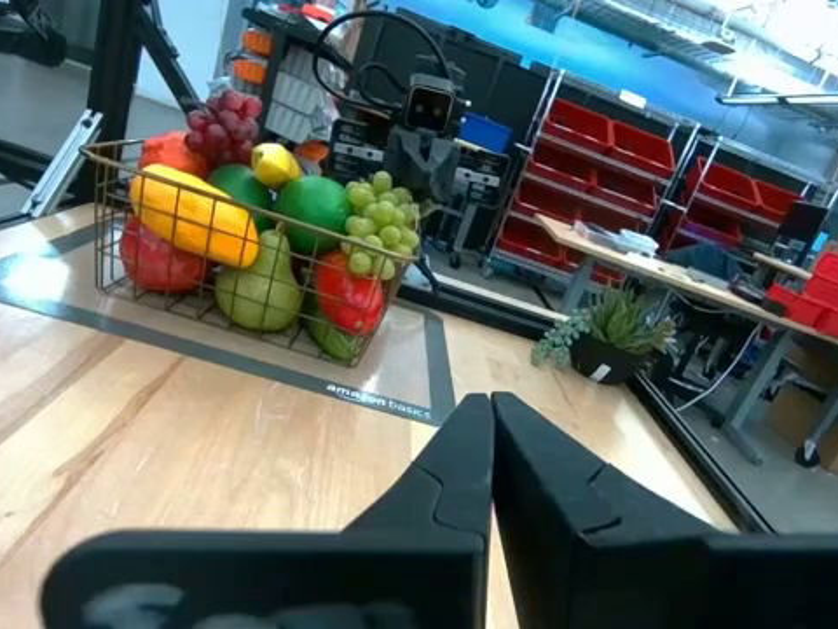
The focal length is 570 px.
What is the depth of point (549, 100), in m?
4.32
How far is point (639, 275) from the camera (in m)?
2.69
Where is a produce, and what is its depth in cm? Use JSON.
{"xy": [163, 203], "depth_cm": 44.9}
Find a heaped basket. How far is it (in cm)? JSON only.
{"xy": [315, 308], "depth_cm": 52.6}
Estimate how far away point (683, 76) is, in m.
4.77
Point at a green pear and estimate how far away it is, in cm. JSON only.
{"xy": [257, 289], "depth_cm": 49.0}
